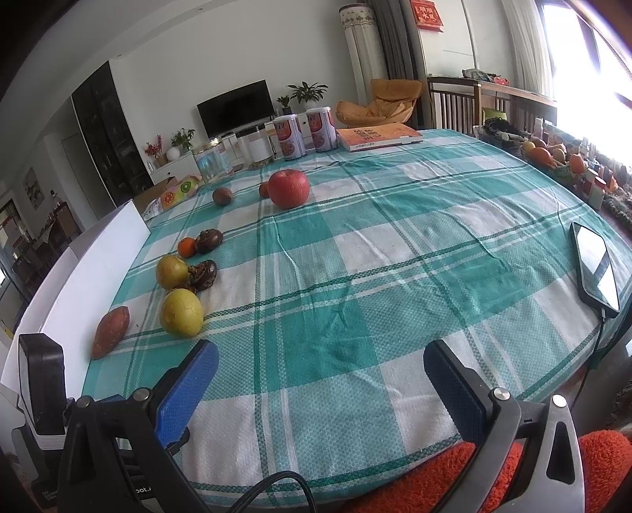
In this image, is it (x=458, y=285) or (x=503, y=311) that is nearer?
(x=503, y=311)

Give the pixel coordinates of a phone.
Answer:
[597, 268]

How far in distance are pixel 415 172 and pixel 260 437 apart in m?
0.454

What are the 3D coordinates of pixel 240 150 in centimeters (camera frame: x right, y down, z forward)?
(-21.2, -32.5, 57.2)

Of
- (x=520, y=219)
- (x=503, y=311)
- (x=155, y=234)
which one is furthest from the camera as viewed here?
(x=155, y=234)

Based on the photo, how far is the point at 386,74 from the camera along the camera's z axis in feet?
6.490

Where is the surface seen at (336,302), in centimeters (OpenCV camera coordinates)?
(1.6, 2.9, 22.7)

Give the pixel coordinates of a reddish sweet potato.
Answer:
(110,332)

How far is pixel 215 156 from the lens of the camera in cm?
54.8

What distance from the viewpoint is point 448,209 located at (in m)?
0.300

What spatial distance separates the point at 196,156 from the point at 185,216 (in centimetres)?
18.5

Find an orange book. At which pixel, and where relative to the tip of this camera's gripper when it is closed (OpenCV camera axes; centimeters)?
(379, 136), offset (15.3, -38.2, 41.2)

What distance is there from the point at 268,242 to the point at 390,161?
321mm

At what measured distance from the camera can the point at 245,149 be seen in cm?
56.9

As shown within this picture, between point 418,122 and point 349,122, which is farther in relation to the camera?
point 418,122

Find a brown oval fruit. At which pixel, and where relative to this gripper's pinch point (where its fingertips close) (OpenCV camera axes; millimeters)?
(222, 195), offset (-195, -188, 314)

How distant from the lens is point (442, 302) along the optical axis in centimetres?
19.9

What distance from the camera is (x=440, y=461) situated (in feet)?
0.343

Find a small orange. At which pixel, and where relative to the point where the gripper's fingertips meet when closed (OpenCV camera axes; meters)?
(186, 248), offset (-0.209, -0.073, 0.209)

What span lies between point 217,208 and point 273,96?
267.2 cm

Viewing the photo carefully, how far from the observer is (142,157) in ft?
7.384

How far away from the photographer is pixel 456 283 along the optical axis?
0.209 m

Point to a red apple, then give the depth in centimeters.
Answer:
[288, 188], 35.3 centimeters
